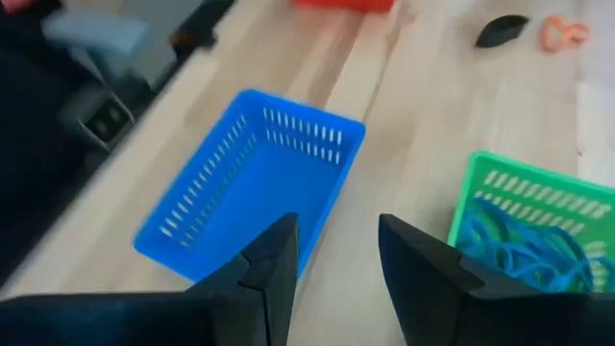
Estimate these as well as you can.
From the camera's view, to reach the blue basket at (252, 183), which way must the green basket at (533, 226) travel horizontally?
(A) left (B) right
A
Does pushing the gripper 0.3 meters ahead make its fingertips undershoot the blue basket at (252, 183)?
(A) No (B) Yes
A
Assess: does a 0.2 meters forward motion of the gripper leave the fingertips short of the green basket at (533, 226)?
(A) Yes (B) No
B
